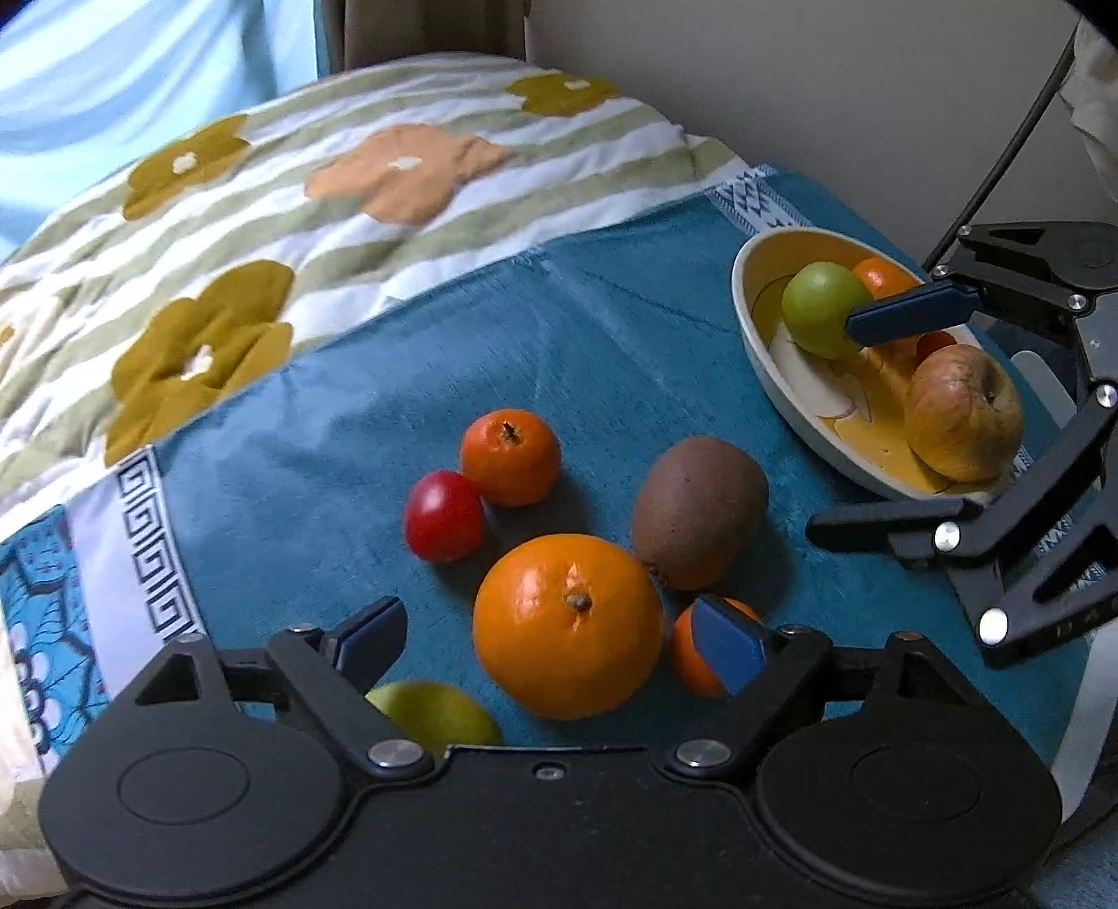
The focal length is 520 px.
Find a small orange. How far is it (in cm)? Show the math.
Position in the image: (509, 459)
Edges: (460, 458), (560, 458)
Size in pixels = 560 - 460 = 100 px
Physical size ≈ 3.9 cm
Distance from the camera = focal length · physical size / size in pixels = 520 · 3.9 / 100 = 20.3 cm
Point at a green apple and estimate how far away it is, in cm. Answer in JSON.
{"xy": [437, 712], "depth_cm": 13.7}
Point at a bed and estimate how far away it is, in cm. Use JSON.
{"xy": [392, 182], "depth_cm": 61.1}
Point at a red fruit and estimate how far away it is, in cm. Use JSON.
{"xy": [443, 516], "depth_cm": 18.4}
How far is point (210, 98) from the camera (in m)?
0.82
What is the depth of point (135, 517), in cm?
18.9
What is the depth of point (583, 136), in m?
0.70
